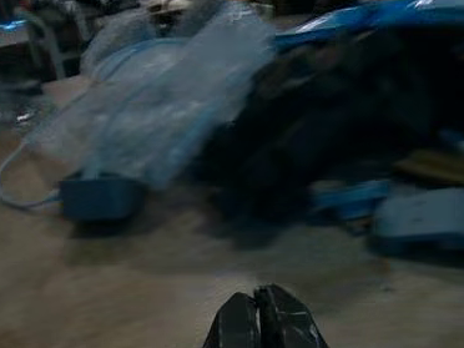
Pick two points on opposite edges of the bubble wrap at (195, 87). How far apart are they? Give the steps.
Physical span: about 15.0 cm
Edge pixels: (85, 168), (272, 33)
Span in the image = sqrt((272 - 85)^2 + (168 - 33)^2) = 231 px
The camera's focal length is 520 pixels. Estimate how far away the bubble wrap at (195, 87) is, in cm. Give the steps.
Depth = focal length * physical span / span in the image = 520 * 15.0 / 231 = 33.8 cm
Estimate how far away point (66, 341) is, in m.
0.245
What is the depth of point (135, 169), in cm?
31.1
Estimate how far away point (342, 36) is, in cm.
33.3
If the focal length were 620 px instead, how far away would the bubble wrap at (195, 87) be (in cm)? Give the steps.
Depth = focal length * physical span / span in the image = 620 * 15.0 / 231 = 40.3 cm
